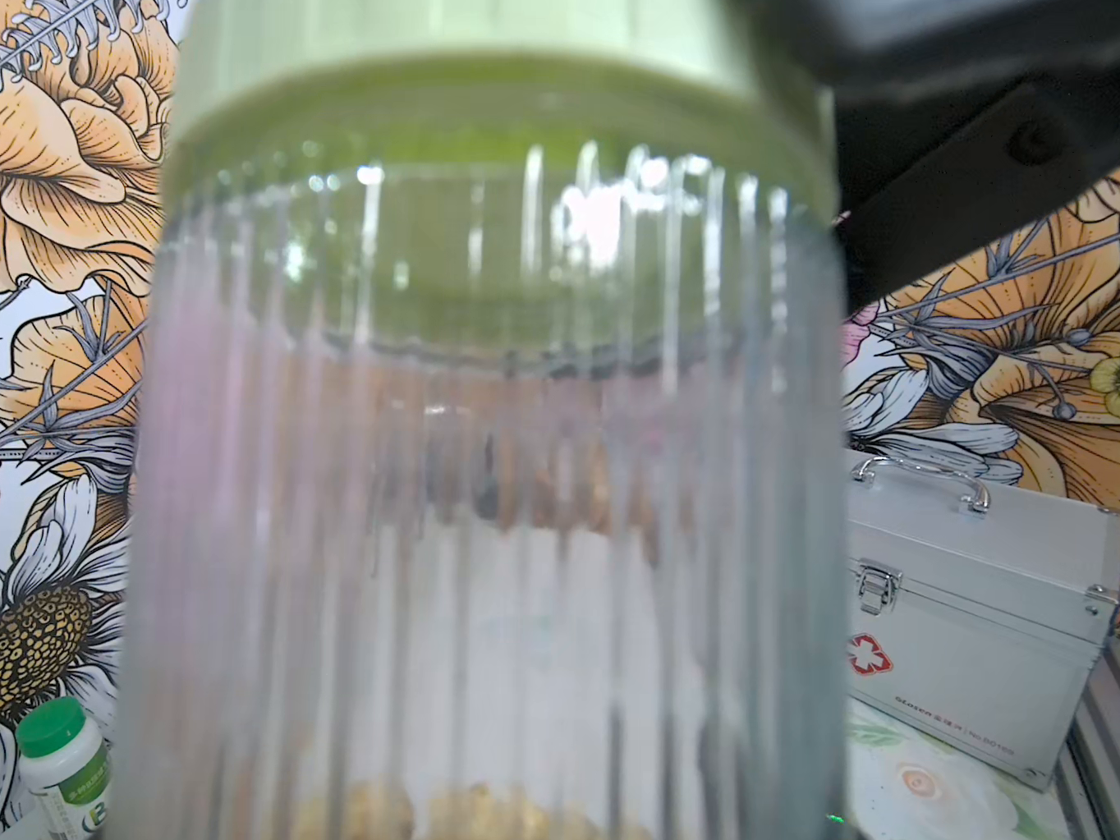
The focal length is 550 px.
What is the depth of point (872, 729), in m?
0.47
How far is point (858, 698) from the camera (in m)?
0.50
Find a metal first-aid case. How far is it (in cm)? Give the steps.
Position in the image: (971, 606)
Edge pixels: (934, 736), (993, 484)
Apparent size = √((993 − 934)² + (736 − 484)²) = 259 px
Actual size ≈ 21.1 cm
Depth = focal length × actual size / apparent size = 550 × 21.1 / 259 = 44.8 cm
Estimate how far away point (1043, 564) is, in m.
0.41
